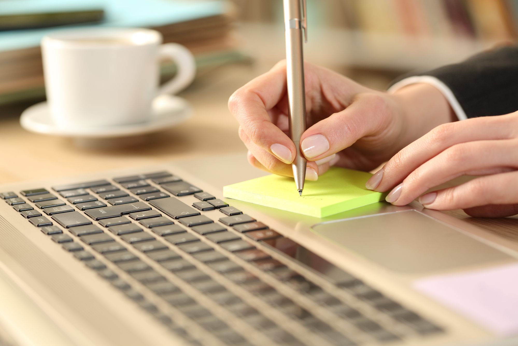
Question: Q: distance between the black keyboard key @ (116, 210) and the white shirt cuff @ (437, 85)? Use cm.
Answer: 25.0 centimeters

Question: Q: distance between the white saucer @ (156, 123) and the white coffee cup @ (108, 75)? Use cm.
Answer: 5.2 centimeters

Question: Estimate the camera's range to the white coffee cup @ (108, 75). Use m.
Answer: 0.606 meters

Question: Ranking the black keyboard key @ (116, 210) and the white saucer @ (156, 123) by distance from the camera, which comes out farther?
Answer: the white saucer

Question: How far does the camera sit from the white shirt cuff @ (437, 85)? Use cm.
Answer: 58.4 centimeters

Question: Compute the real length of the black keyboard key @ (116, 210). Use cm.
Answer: 3.3 centimeters

